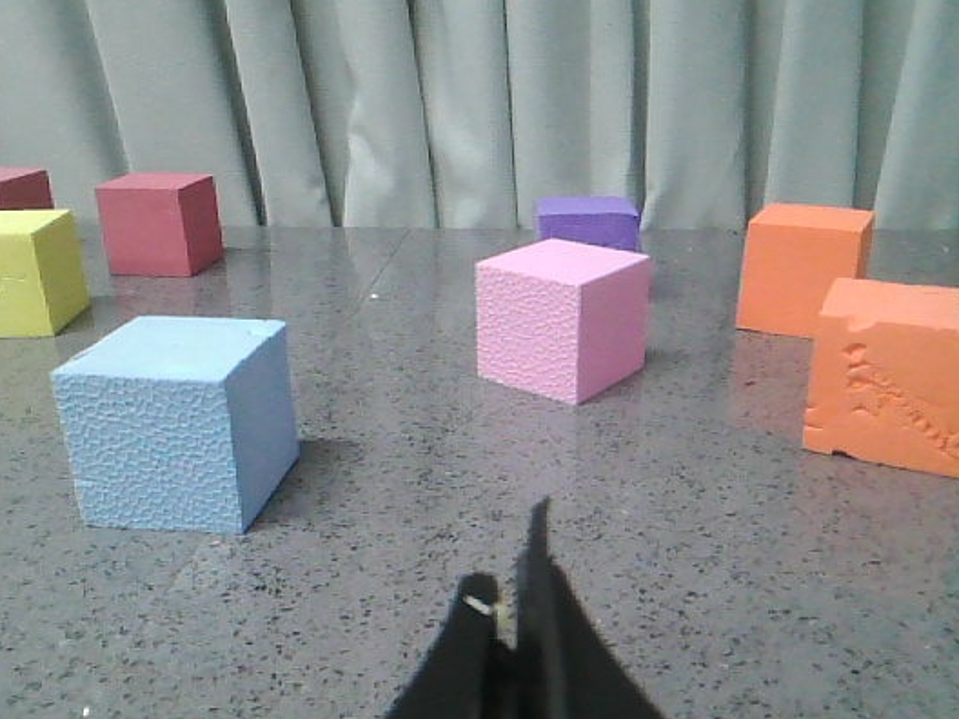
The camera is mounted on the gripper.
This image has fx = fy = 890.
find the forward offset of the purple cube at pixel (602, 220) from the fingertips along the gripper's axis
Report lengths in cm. 44.1
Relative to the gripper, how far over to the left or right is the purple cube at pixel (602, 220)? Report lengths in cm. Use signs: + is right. +5.6
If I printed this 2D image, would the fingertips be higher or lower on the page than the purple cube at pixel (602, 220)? lower
